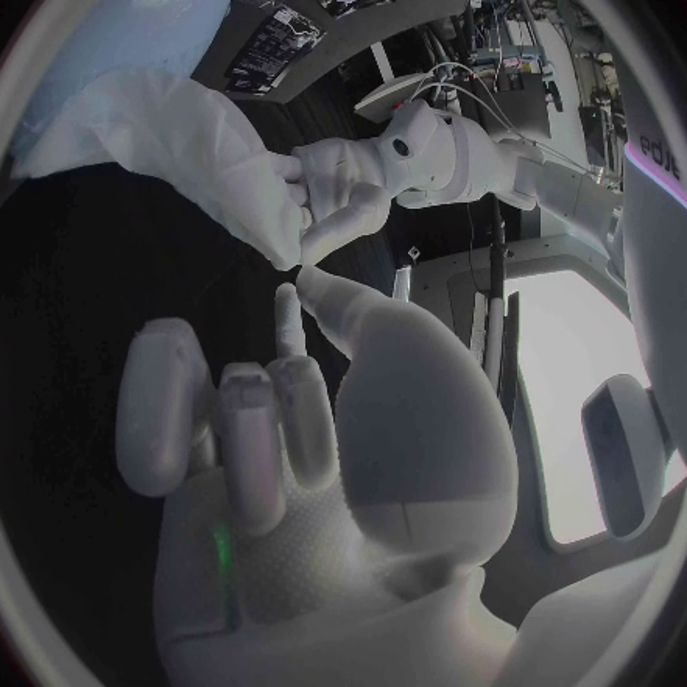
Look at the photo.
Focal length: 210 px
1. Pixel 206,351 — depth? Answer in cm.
approximately 56.7 cm
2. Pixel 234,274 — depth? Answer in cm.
approximately 67.5 cm
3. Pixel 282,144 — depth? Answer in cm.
approximately 90.7 cm
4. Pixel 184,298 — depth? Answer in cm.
approximately 50.8 cm
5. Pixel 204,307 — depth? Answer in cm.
approximately 57.1 cm
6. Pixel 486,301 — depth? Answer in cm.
approximately 52.5 cm
